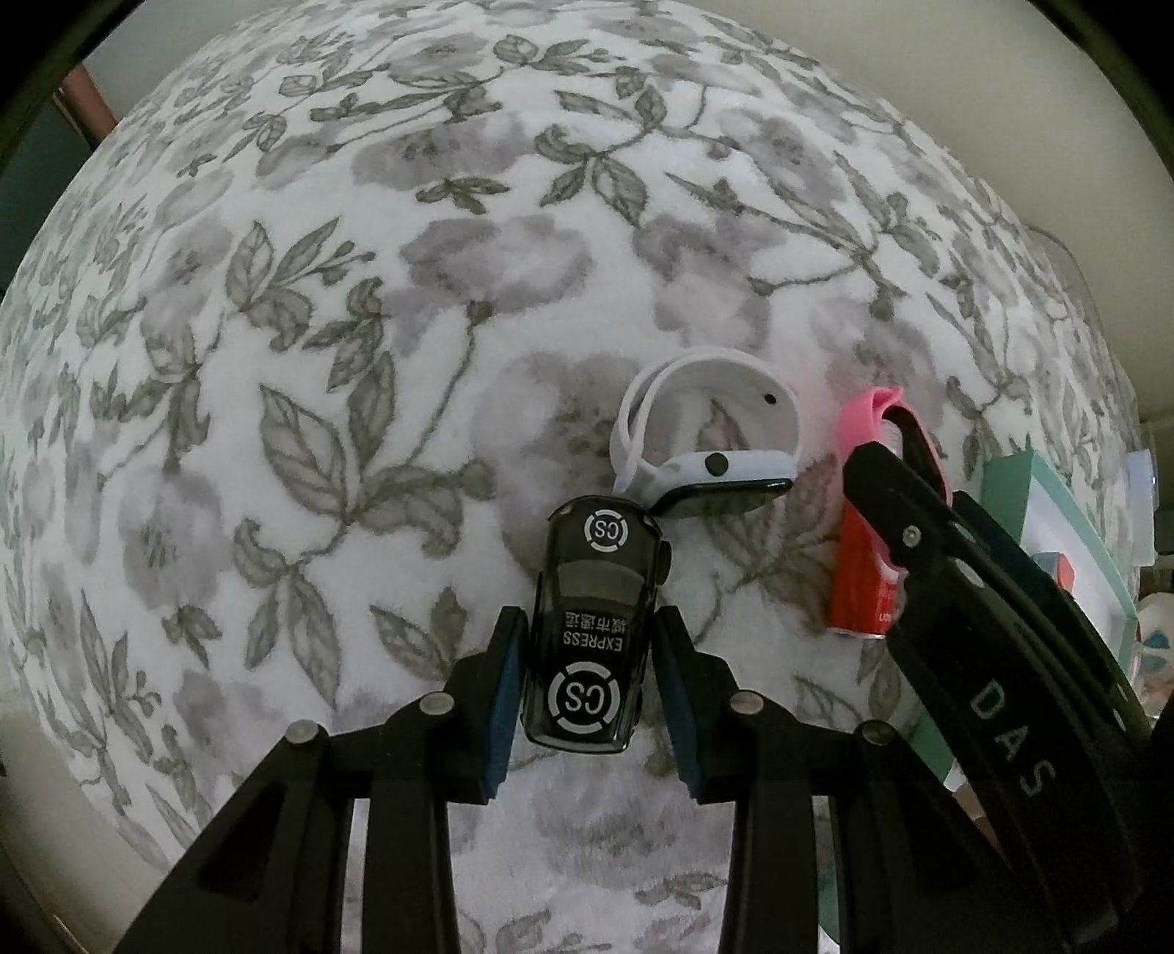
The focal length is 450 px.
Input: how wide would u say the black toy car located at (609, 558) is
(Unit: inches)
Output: 1.2 in or so.
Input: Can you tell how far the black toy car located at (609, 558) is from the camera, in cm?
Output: The camera is 11.6 cm from the black toy car located at (609, 558).
